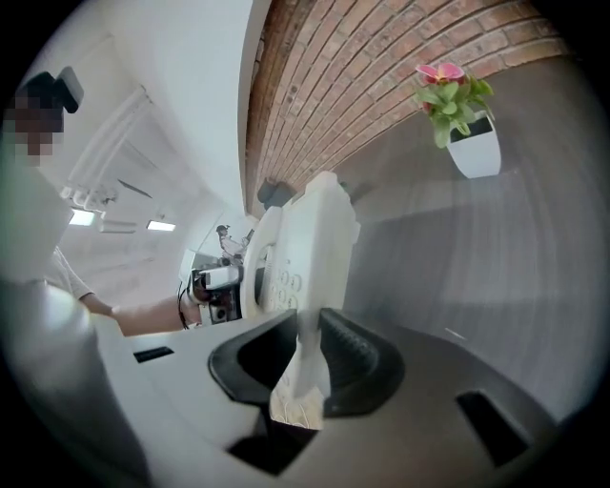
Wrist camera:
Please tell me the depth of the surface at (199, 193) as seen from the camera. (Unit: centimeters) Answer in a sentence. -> From the viewpoint of this photo, the surface at (199, 193) is 351.1 cm away.
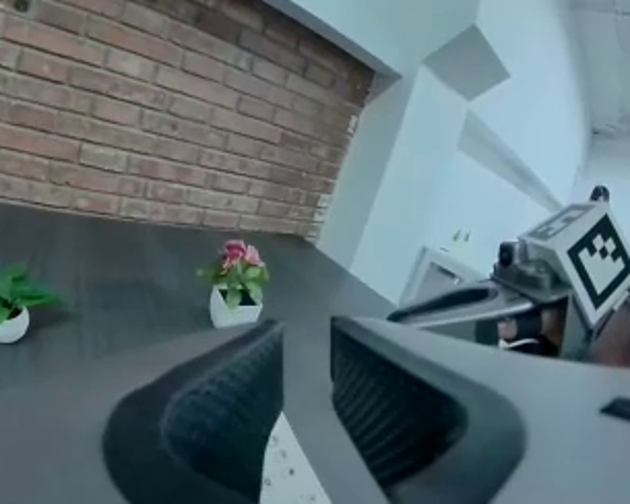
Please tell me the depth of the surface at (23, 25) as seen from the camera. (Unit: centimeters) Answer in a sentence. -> From the viewpoint of this photo, the surface at (23, 25) is 37.7 cm away.
